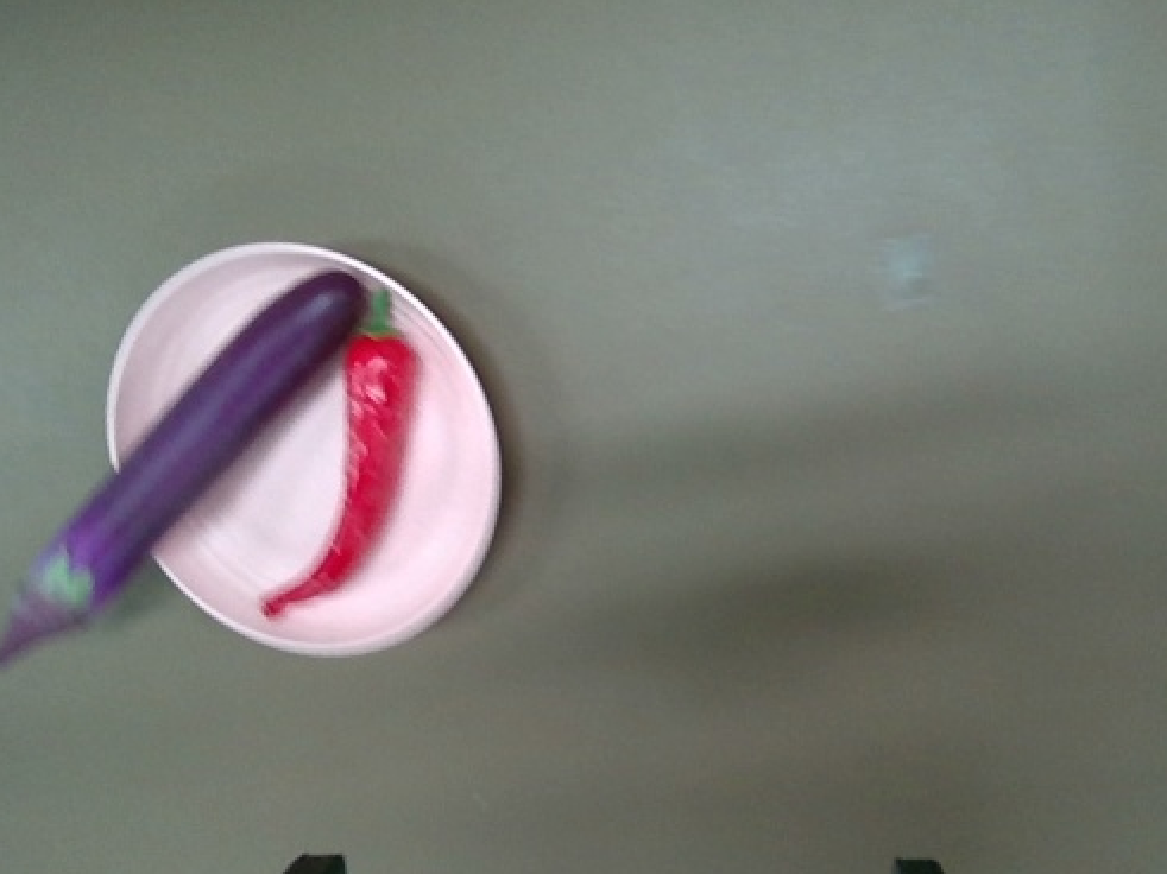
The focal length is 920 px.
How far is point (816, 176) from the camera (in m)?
0.40
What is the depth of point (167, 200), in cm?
44.0
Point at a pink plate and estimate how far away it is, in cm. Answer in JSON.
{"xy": [250, 540], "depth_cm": 47.5}
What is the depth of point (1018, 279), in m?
0.40
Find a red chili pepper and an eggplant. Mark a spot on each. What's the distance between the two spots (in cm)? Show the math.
Red chili pepper: at (381, 364), depth ≈ 41.8 cm
Eggplant: at (303, 328), depth ≈ 41.2 cm
Difference in the image plane ≈ 3.7 cm
Depth difference = 41.8 - 41.2 = 0.6 cm
Straight-line distance = √(difference in the image plane² + depth difference²) = √(3.7² + 0.6²) = 3.7 cm
